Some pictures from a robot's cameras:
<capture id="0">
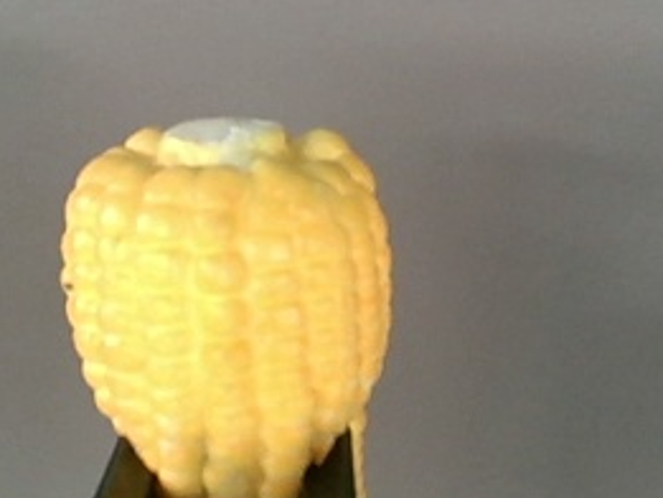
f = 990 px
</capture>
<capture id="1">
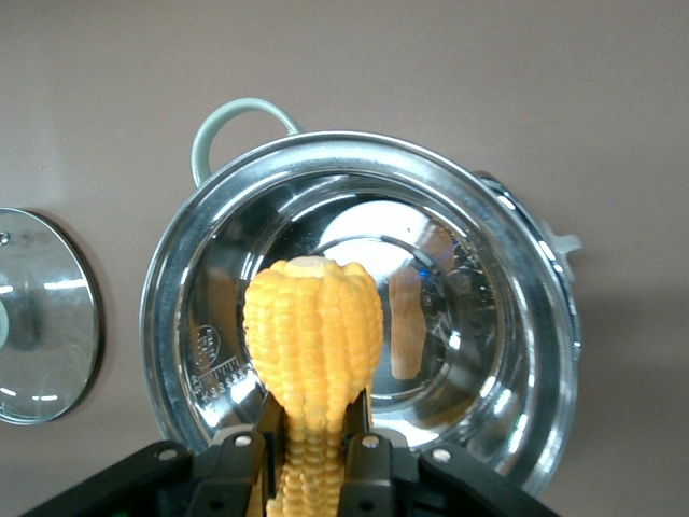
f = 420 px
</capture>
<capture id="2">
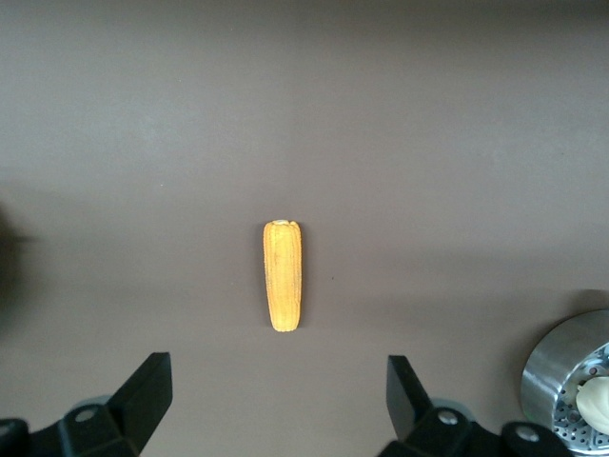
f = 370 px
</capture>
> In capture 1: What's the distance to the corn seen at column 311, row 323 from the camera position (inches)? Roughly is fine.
5 in
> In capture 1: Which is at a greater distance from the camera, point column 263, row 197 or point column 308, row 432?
Point column 263, row 197
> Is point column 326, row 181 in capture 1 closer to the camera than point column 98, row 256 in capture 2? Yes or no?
Yes
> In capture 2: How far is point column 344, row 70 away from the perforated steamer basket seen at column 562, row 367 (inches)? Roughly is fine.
19 in
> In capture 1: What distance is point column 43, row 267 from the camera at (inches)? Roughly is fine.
17 in
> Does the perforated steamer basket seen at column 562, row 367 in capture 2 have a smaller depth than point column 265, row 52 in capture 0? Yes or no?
No
